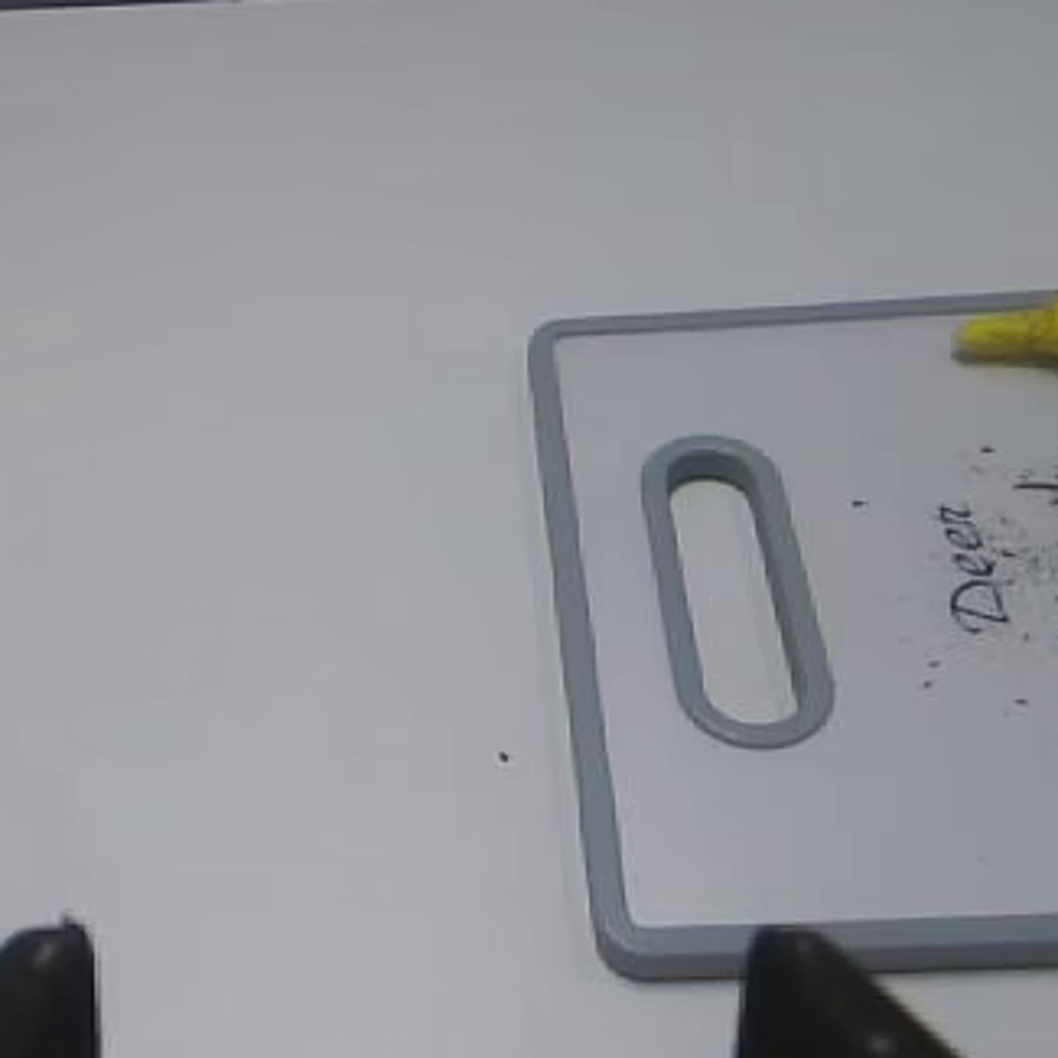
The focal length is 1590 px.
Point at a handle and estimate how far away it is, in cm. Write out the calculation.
Position in the image: (691, 460)
Endpoints: (662, 610), (804, 575)
Size in the image = √((804 - 662)² + (610 - 575)²) = 146 px
Physical size ≈ 4.0 cm
Distance = focal length · physical size / size in the image = 1590 · 4.0 / 146 = 43.6 cm
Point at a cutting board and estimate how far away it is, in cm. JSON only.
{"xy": [981, 691], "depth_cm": 40.5}
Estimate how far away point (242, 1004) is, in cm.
36.6
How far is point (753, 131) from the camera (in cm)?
57.5
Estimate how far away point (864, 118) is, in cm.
57.6
